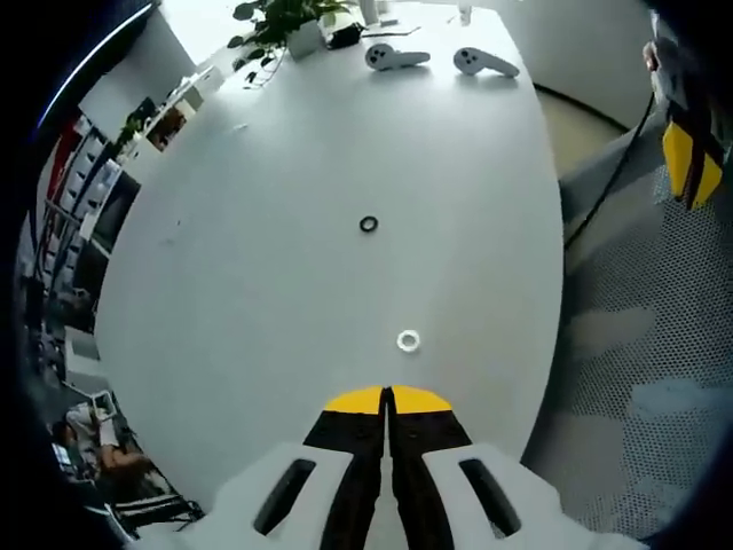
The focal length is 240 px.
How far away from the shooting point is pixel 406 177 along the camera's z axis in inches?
10.31

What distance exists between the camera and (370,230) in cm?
24.8

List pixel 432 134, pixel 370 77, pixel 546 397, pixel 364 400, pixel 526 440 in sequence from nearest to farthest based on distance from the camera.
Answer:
1. pixel 364 400
2. pixel 526 440
3. pixel 546 397
4. pixel 432 134
5. pixel 370 77

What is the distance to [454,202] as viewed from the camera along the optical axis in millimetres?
241

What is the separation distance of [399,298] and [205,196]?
1.300ft

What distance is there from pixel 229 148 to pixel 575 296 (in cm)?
62.1

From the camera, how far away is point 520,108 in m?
0.28

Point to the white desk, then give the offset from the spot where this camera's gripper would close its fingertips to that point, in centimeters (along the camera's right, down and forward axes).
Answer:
[263,287], offset (-13.1, -4.1, 12.8)

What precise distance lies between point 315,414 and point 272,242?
0.652 ft

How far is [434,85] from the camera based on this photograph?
32.1cm

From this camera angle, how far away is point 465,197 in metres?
0.24

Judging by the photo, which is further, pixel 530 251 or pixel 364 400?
pixel 530 251

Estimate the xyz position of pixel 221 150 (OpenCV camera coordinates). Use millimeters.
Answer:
(-346, -276, 382)

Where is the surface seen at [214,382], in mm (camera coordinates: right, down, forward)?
(-208, 128, 228)

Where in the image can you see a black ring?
(368,225)

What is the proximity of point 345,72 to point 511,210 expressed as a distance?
476 mm

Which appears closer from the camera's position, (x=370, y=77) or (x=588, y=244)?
(x=588, y=244)

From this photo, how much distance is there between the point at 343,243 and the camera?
24.9 cm

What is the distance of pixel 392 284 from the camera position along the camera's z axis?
22.7 centimetres
